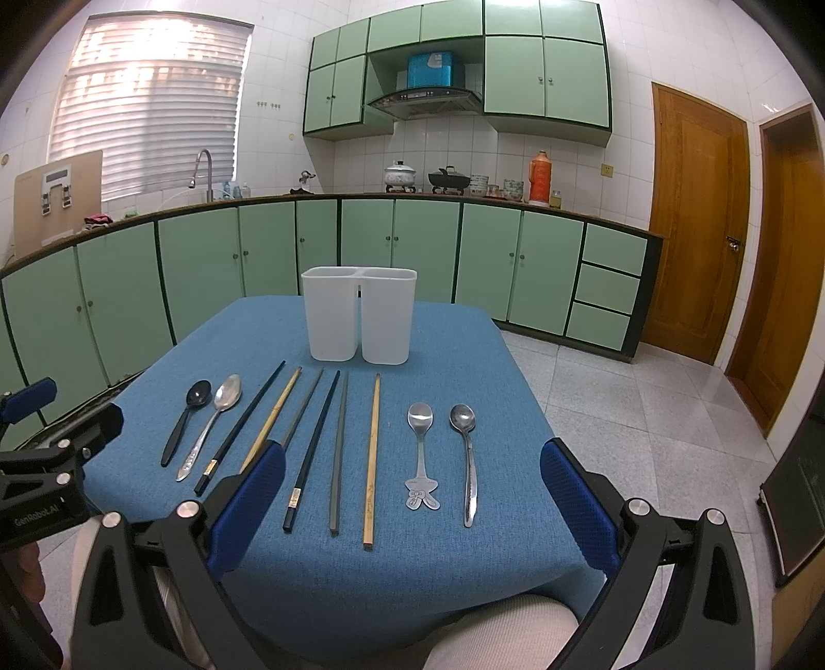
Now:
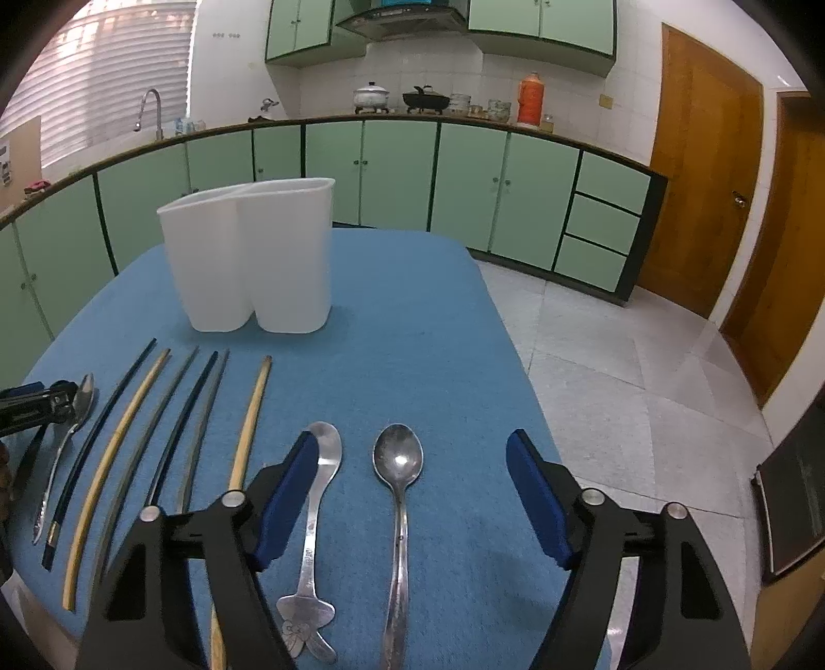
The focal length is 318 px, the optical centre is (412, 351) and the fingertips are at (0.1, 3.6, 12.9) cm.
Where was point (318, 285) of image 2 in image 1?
[405, 336]
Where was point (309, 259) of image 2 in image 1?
[404, 319]
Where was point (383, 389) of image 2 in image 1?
[450, 392]
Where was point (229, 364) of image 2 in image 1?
[350, 377]
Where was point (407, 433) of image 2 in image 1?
[467, 408]
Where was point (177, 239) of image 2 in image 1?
[315, 297]
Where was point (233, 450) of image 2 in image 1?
[369, 418]
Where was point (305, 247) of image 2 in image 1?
[403, 311]
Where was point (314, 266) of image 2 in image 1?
[407, 323]
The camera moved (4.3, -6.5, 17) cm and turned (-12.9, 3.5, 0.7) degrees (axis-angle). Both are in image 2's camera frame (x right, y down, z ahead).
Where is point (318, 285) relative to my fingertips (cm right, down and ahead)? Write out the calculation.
Same point in image 1: (405, 336)
Lens distortion: too large to triangulate
Depth: about 24.3 cm
Right of the camera: about -7.5 cm
Down from the camera: about -5.3 cm
Offset = (right, down, depth) - fingertips = (-7.5, -5.3, 24.3) - (0.1, 3.6, 12.9) = (-7.6, -8.9, 11.4) cm
Between the fingers? no
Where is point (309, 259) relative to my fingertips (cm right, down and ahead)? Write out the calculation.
Same point in image 1: (404, 319)
Lens distortion: too large to triangulate
Depth: about 22.3 cm
Right of the camera: about -7.7 cm
Down from the camera: about -6.9 cm
Offset = (right, down, depth) - fingertips = (-7.7, -6.9, 22.3) - (0.1, 3.6, 12.9) = (-7.8, -10.5, 9.4) cm
Between the fingers? no
